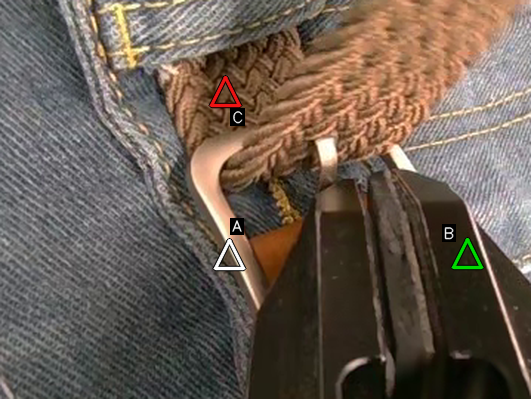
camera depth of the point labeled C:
0.110 m.
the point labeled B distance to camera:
0.070 m.
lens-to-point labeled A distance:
0.101 m.
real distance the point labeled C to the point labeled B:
0.058 m.
